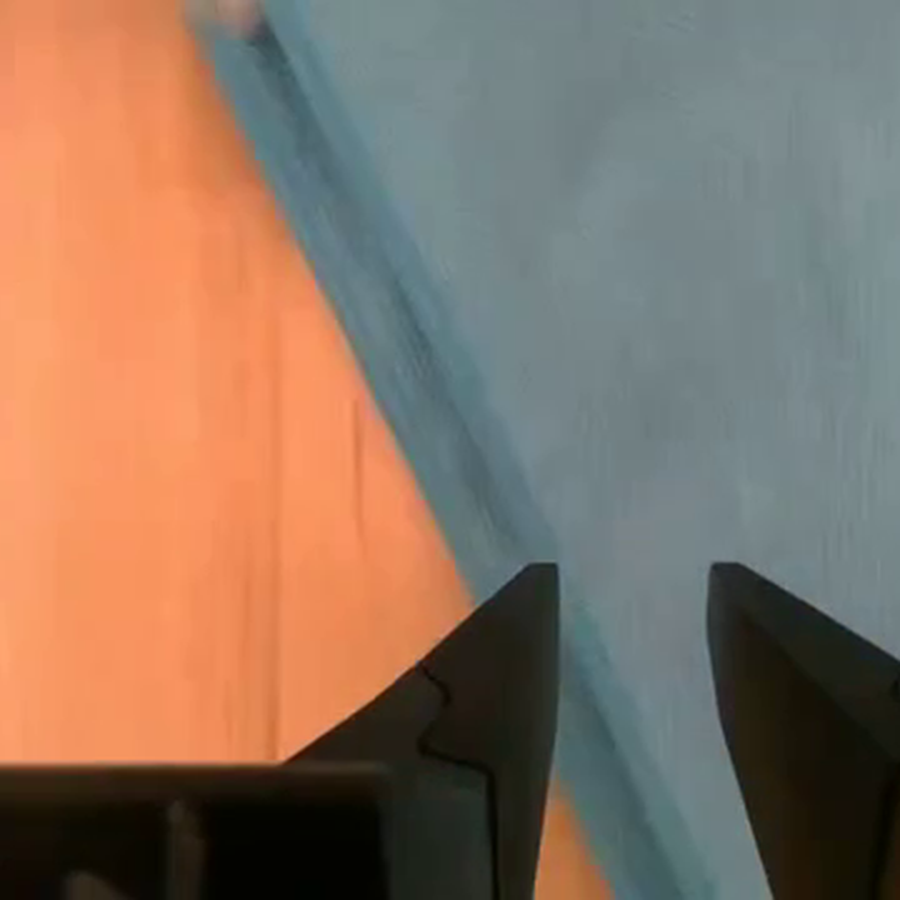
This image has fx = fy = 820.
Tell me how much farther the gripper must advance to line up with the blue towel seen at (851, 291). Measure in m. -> approx. 0.056 m
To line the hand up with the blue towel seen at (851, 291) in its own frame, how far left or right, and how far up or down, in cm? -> right by 4.1 cm, up by 3.1 cm
